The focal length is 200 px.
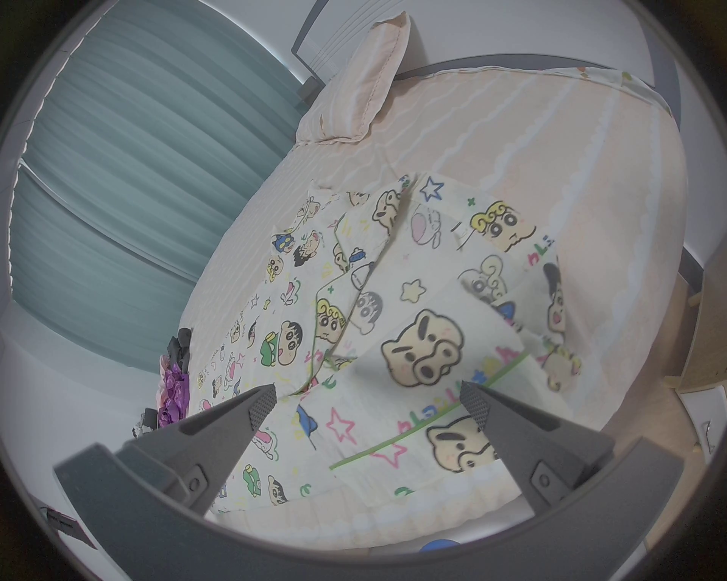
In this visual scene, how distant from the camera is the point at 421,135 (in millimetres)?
258

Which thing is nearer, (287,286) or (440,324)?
(440,324)

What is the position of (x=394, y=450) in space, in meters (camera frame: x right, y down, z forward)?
(0.019, 0.096, 0.097)

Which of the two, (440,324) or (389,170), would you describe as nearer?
(440,324)

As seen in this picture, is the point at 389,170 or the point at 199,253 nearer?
the point at 389,170

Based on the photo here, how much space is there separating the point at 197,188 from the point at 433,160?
1.613 m

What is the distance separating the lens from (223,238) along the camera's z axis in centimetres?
109.8

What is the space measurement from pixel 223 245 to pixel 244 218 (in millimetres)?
221

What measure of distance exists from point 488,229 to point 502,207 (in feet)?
0.064

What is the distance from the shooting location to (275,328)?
0.260 meters

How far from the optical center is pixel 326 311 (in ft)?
0.664

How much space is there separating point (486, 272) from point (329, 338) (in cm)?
14.8

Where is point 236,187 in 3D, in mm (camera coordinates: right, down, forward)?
(-932, -759, 1176)

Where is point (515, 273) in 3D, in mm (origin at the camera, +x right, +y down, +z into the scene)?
(103, -12, 112)

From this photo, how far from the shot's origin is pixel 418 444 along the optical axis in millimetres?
93

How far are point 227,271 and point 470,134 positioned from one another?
0.757m

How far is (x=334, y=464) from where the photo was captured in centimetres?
11.2

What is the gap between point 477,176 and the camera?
172 millimetres

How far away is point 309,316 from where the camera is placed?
8.53 inches

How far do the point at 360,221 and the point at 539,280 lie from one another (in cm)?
17.2

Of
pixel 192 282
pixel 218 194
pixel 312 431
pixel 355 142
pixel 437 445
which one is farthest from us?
pixel 192 282

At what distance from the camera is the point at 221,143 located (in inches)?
37.65

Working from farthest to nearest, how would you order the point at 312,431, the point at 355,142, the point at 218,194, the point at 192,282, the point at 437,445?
the point at 192,282 > the point at 218,194 > the point at 355,142 > the point at 312,431 > the point at 437,445
